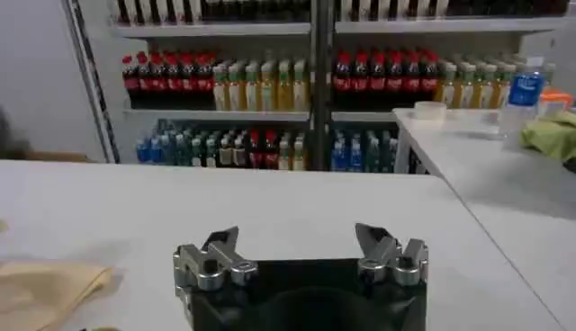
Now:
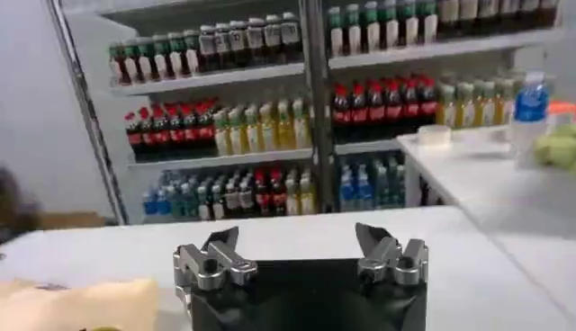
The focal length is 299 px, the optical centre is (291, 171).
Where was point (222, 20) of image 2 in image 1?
out of view
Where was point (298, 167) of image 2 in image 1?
[293, 130]
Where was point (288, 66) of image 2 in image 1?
[293, 24]
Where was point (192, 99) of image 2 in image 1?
[192, 49]
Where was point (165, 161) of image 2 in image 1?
[161, 110]
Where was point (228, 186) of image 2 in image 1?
[222, 142]
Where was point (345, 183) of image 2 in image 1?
[337, 150]
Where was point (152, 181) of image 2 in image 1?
[147, 129]
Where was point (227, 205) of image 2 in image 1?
[220, 160]
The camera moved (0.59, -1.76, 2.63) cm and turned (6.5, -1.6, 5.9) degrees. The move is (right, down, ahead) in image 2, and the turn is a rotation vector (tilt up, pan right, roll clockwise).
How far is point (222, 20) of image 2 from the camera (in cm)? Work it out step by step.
Same point in image 1: out of view, so can't triangulate
Depth by eye ≈ 151.9 cm
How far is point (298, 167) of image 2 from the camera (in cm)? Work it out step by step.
Same point in image 1: (293, 130)
Lens distortion: small
Corrected for the turn = (293, 130) rotated by (-6.5, 1.6, -5.9) degrees = (299, 164)
Parallax in y = 164 − 167 = -3 px, too small to triangulate
Depth by eye ≈ 154.8 cm
